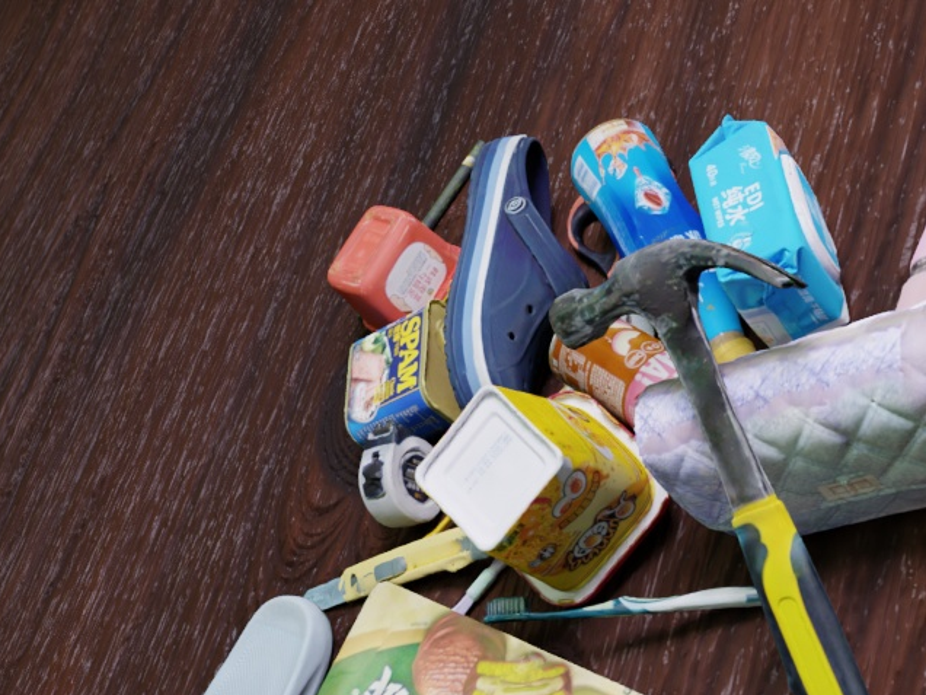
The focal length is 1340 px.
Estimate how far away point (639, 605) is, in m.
0.787
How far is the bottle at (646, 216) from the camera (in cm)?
89.6
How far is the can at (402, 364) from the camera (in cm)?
101.6
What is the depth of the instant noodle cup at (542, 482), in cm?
81.8
